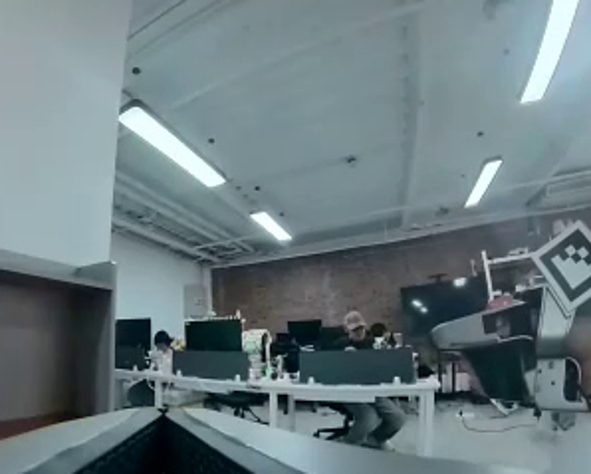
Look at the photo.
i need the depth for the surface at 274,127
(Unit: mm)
2709 mm
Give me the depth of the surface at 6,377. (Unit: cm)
33.2 cm
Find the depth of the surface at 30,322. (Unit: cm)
41.0 cm
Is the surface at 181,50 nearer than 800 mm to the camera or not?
no
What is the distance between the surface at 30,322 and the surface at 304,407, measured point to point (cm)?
442.7 cm
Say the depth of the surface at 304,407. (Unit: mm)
4142 mm
